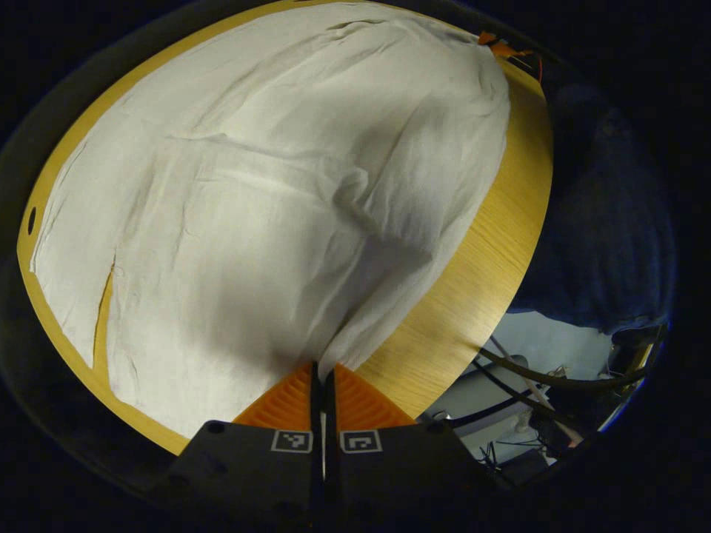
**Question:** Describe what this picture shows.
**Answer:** A wide-angle view looks down past orange gripper fingers at a crumpled white cloth spread over a light wooden tabletop, with some cables on the floor at the lower right.

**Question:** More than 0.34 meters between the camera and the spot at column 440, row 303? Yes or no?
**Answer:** No.

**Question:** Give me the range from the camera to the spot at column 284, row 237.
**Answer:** Around 0.124 meters.

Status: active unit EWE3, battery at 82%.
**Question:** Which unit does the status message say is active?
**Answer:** Unit EWE3

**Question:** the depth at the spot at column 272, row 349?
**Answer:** Around 0.126 meters.

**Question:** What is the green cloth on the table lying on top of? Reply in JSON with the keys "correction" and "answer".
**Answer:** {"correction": "The cloth is white, not green.", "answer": "a yellowish wooden surface"}

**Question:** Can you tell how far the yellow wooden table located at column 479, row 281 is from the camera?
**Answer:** Around 0.140 meters.

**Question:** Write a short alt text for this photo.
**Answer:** A robot gripper pinches the edge of a wrinkled white cloth on a wooden table.

